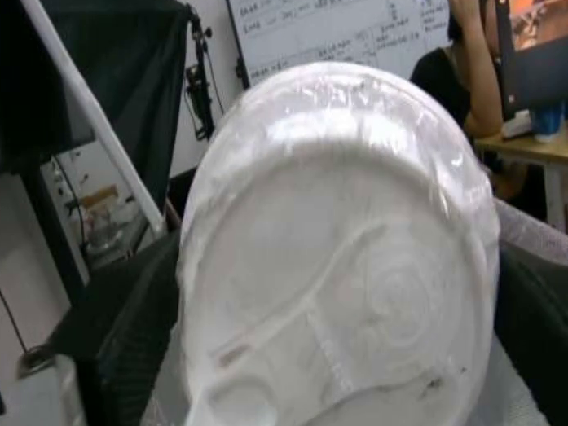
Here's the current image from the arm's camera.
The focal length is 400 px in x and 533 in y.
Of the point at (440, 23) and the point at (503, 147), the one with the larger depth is the point at (440, 23).
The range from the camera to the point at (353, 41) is 7.9 ft.
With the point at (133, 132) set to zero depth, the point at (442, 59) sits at 1.3 ft.
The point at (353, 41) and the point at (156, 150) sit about 5.3 ft from each other.
